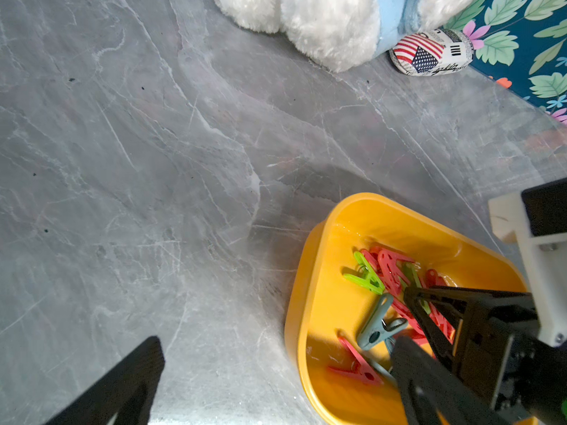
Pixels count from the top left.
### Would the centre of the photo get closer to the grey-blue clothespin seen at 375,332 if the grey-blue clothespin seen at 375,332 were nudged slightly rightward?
no

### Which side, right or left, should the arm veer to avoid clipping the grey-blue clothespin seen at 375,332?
left

